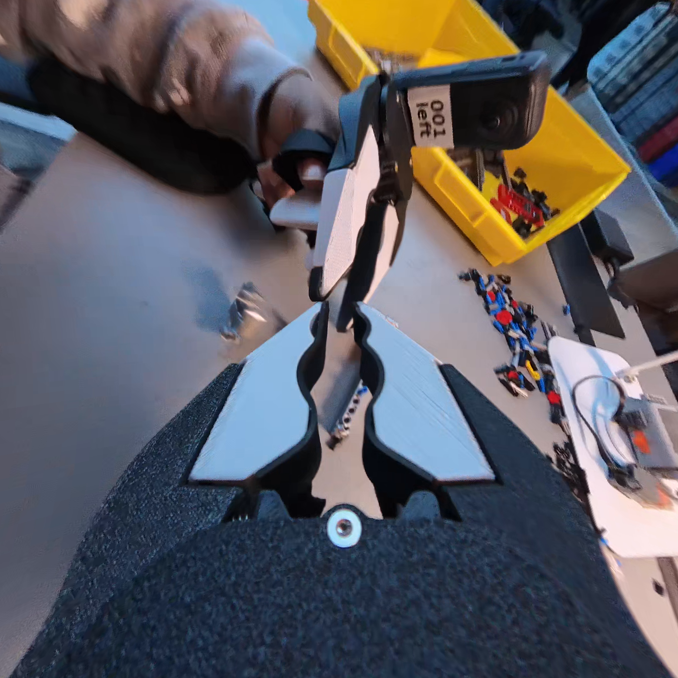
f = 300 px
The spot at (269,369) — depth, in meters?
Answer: Roughly 0.094 meters.
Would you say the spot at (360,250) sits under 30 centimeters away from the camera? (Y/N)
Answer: Y
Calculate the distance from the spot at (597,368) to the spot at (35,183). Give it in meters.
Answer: The distance is about 0.587 meters.
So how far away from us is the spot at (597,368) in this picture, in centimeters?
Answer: It's 37.3 centimeters away.
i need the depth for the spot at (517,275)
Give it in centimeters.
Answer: I'd estimate 39.9 centimeters.
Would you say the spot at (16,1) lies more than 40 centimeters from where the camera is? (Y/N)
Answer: N
